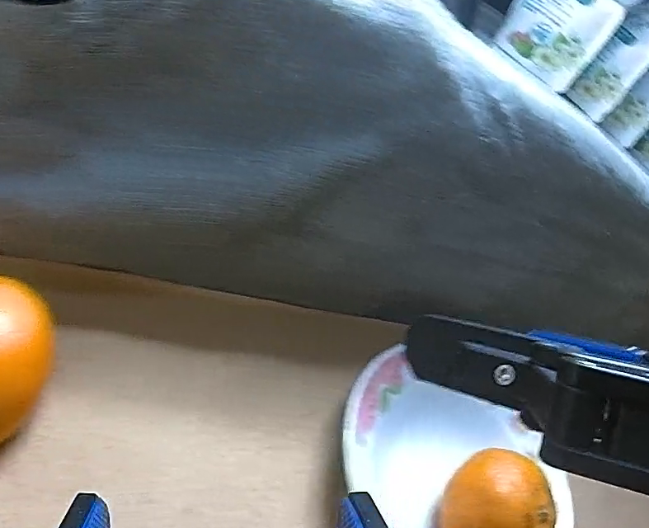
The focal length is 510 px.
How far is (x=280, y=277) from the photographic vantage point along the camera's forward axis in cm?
26.7

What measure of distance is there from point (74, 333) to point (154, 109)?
12.1cm

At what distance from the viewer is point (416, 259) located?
0.932ft

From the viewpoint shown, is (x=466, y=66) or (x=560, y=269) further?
(x=560, y=269)

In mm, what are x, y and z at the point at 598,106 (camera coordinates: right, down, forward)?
(276, -168, 441)

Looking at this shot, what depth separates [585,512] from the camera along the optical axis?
0.33 meters

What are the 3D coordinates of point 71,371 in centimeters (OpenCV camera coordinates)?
(-12.2, 4.9, 22.0)

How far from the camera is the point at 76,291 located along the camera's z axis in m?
0.25

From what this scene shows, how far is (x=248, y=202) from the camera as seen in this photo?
8.92 inches

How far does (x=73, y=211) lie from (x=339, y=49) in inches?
5.27

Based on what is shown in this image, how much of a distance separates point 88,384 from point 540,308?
0.998 feet

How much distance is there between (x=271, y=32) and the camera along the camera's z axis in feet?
0.64

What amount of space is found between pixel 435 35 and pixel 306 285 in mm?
147

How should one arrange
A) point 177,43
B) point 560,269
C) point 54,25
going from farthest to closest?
point 560,269 > point 177,43 > point 54,25

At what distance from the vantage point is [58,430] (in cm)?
19.7

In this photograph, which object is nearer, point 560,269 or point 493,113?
point 493,113

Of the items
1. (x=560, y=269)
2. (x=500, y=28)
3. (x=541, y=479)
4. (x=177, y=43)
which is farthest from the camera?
(x=500, y=28)

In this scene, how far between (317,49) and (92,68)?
0.297ft

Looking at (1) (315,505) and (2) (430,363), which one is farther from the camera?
(1) (315,505)

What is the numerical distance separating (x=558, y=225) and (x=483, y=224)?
2.26 inches

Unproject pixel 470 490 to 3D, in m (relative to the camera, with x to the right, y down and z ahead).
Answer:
(0.080, 0.111, 0.237)

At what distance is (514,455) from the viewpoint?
0.26m

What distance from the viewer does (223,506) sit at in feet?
0.69
